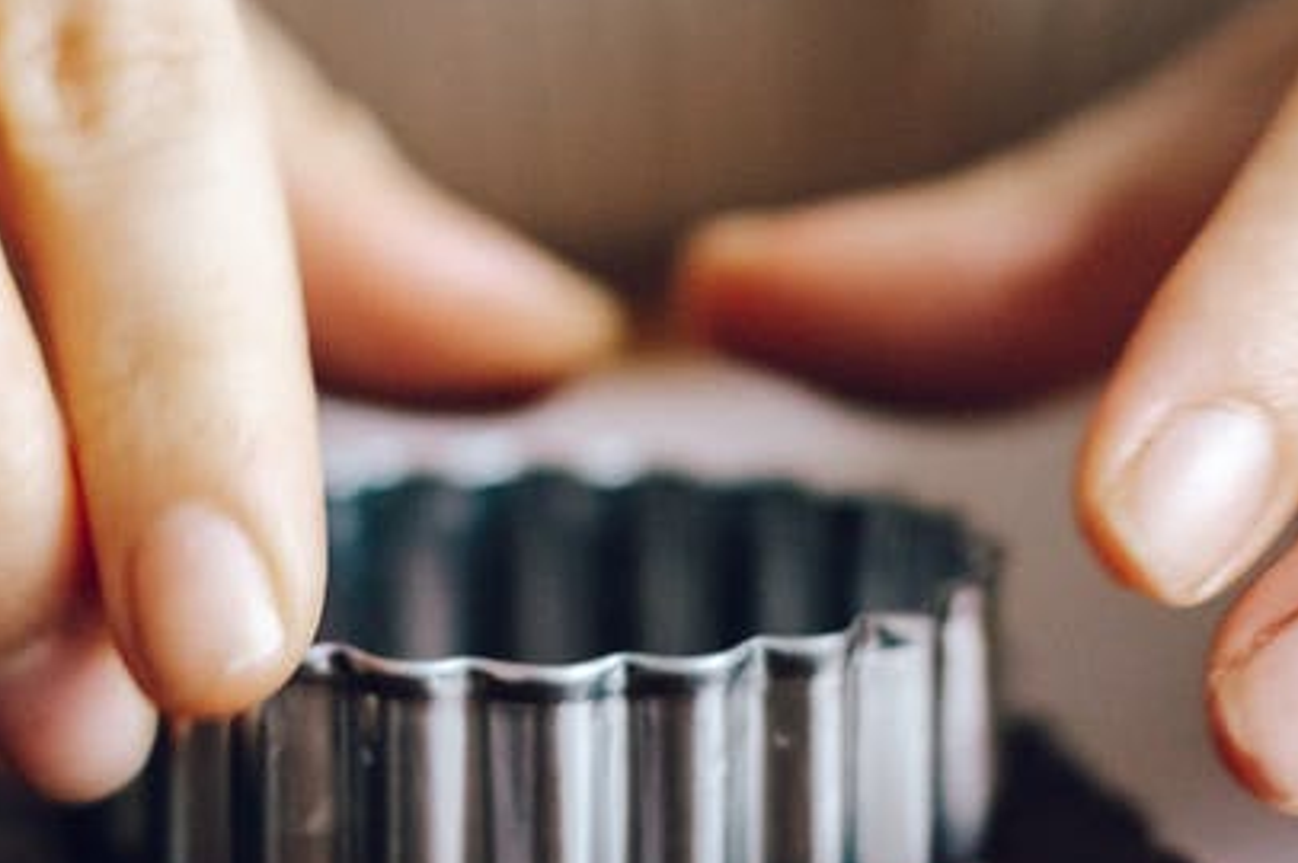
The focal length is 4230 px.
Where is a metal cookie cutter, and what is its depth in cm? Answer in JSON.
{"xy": [589, 723], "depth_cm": 26.2}
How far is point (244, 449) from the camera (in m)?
0.250
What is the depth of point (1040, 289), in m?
0.310
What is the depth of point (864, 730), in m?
0.274
